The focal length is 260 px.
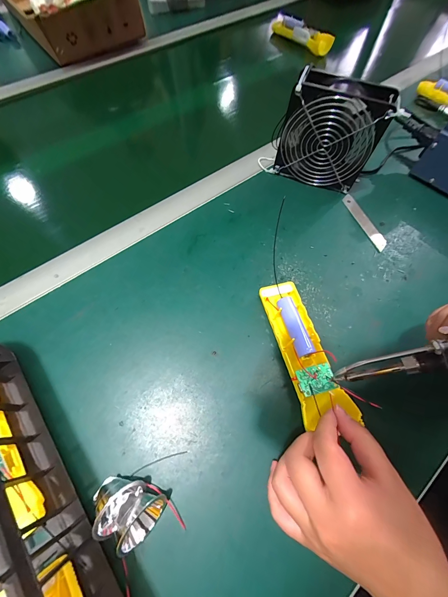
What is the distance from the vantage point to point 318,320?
0.302 meters

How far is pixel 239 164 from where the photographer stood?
0.410 m

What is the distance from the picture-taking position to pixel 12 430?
230 mm

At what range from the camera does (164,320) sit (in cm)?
29.9

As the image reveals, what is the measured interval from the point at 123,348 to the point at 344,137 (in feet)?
1.212

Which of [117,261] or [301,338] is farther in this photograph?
[117,261]

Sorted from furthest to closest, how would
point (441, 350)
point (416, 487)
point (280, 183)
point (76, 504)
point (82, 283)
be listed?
point (280, 183), point (82, 283), point (416, 487), point (76, 504), point (441, 350)

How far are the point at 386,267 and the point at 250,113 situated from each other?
1.042m

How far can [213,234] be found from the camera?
35.3 centimetres

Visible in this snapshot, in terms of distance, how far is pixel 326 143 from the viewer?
0.334m

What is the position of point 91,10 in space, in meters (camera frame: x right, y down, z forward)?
(-0.254, -0.552, 0.489)

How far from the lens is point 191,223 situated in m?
0.357

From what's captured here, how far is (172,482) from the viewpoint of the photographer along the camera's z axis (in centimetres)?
23.2

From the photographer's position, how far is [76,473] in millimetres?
231

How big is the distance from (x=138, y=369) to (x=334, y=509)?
0.206 m

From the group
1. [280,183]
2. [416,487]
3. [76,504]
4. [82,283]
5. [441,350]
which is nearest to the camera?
[441,350]

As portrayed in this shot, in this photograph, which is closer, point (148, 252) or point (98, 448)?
point (98, 448)

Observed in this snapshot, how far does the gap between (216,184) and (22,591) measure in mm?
436

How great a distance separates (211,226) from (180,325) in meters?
0.149

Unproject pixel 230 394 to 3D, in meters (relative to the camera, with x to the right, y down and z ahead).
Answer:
(0.007, 0.100, 0.267)

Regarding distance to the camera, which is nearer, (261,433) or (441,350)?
(441,350)

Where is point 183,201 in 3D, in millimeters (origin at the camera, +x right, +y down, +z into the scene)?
(-60, -142, 376)

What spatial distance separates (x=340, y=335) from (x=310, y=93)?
280mm
